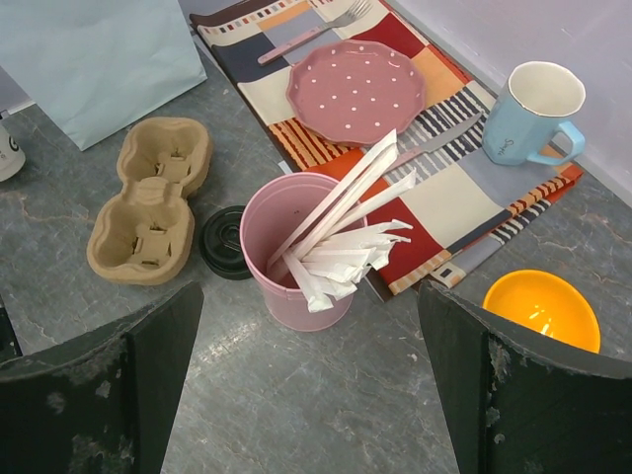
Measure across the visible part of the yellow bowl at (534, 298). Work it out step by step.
Real size ≈ 10.2 cm
Edges: (495, 283), (597, 324)
Size in pixels = √((597 − 495)² + (324 − 283)²) = 110 px
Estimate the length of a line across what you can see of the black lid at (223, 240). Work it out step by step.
Real size ≈ 8.2 cm
Edges: (220, 211), (227, 279)
Size in pixels = √((227 − 220)² + (279 − 211)²) = 68 px
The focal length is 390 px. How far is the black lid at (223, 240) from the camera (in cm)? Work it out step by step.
Depth = focal length × real size ÷ size in pixels = 390 × 8.2 ÷ 68 = 47.0 cm
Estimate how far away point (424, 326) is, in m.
0.14
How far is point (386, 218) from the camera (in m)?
0.48
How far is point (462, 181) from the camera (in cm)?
50.4
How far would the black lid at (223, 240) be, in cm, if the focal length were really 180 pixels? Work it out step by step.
Depth = focal length × real size ÷ size in pixels = 180 × 8.2 ÷ 68 = 21.7 cm
